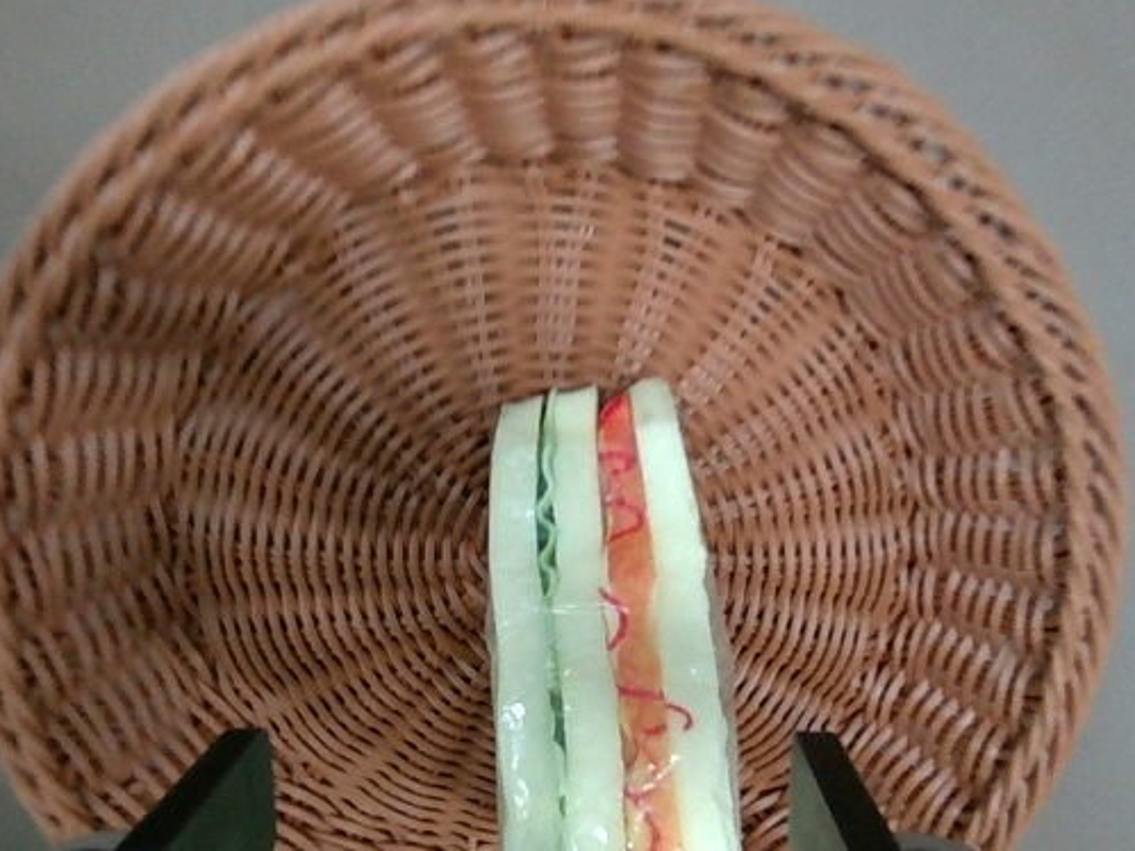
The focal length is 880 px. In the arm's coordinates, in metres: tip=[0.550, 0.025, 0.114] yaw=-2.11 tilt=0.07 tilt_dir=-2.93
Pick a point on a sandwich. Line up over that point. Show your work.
Sandwich: pixel (610, 681)
Going straight down, the gripper lands at: (541, 667)
Gap right in the image ≈ 0.015 m
Gap up in the image ≈ -0.002 m
Image right, in the arm's axes = (cos(yaw), sin(yaw)) = (cos(-2.11), sin(-2.11)) = (-0.513, -0.858)
Image up, in the arm's axes = (-sin(yaw), cos(yaw)) = (0.858, -0.513)
Move = gap right * image right + gap up * image up = 0.015 * (-0.513, -0.858) + (-0.002) * (0.858, -0.513) = (-0.009, -0.012) m
Goal = tip + move = (0.550, 0.025) + (-0.009, -0.012) = (0.541, 0.013) m
Length of the move = sqrt((-0.009)^2 + (-0.012)^2) = 0.015 m
Already lined up (within 0.02 m)? 0.015 < 0.02, so yes
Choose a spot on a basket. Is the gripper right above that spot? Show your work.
Basket: pixel (283, 474)
Going straight down, the gripper lands at: (541, 667)
Gap right in the image ≈ -0.074 m
Gap up in the image ≈ 0.029 m
Image right, in the arm's axes = (cos(yaw), sin(yaw)) = (cos(-2.11), sin(-2.11)) = (-0.513, -0.858)
Image up, in the arm's axes = (-sin(yaw), cos(yaw)) = (0.858, -0.513)
Move = gap right * image right + gap up * image up = -0.074 * (-0.513, -0.858) + 0.029 * (0.858, -0.513) = (0.063, 0.049) m
Goal = tip + move = (0.550, 0.025) + (0.063, 0.049) = (0.613, 0.074) m
Length of the move = sqrt(0.063^2 + 0.049^2) = 0.080 m
Lined up (within 0.02 m)? 0.080 >= 0.02, so no
